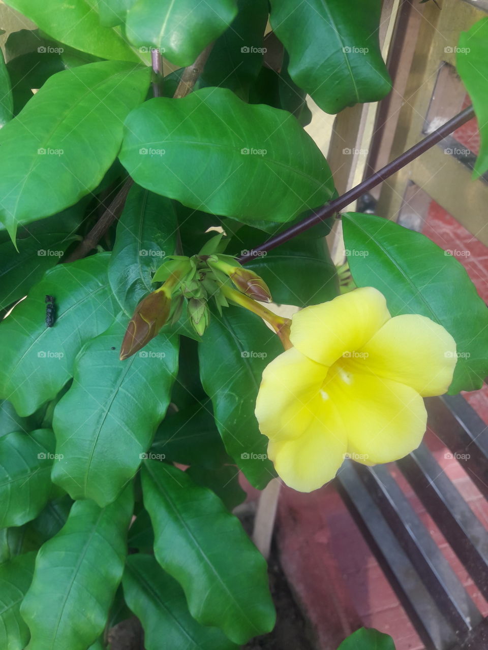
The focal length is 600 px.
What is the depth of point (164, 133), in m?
0.268
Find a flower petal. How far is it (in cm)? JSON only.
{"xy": [338, 324], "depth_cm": 26.7}
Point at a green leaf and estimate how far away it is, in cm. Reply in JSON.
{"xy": [225, 156], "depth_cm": 27.6}
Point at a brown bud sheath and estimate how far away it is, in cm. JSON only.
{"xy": [146, 322], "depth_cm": 27.5}
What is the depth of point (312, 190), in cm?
31.6
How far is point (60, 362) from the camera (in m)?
0.358
